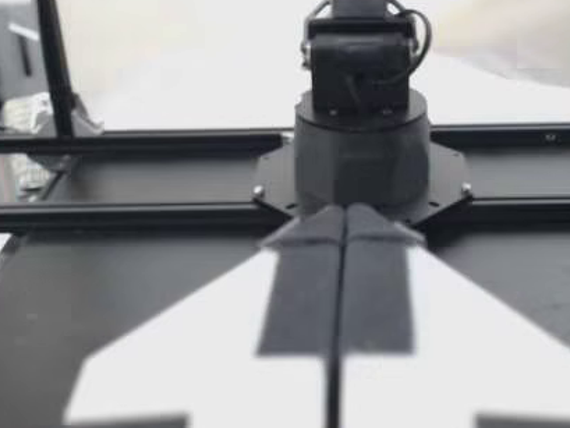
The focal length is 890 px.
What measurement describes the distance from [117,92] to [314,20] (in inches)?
15.64

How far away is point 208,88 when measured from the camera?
104.0 centimetres

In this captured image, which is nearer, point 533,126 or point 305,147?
point 305,147

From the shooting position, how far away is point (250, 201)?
824mm

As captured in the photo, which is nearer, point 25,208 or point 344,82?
point 344,82

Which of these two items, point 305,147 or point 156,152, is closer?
point 305,147

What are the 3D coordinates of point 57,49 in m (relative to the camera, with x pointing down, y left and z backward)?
(-0.178, 0.245, -0.978)

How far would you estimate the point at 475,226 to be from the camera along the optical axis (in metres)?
0.779

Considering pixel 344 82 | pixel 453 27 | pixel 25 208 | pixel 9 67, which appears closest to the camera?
pixel 344 82

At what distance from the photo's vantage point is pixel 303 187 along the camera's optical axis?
2.508 ft

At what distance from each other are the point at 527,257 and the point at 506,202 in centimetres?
6.7

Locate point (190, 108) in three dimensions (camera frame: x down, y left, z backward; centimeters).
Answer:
(-12.3, 11.0, -104.5)

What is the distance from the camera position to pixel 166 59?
102.7 cm

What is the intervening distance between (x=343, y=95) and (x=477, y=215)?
6.61 inches

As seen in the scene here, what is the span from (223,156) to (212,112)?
0.383 feet

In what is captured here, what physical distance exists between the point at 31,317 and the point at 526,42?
61.9 centimetres

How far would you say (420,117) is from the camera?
0.730 m

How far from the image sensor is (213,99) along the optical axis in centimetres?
104.3

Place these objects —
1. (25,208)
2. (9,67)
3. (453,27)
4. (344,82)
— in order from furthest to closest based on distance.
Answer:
(9,67), (453,27), (25,208), (344,82)

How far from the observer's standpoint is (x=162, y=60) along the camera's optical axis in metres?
1.027

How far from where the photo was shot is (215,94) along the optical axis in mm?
1042

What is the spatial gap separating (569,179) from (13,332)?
504 mm

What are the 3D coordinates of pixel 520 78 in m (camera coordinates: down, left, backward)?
(-0.156, -0.271, -1.014)
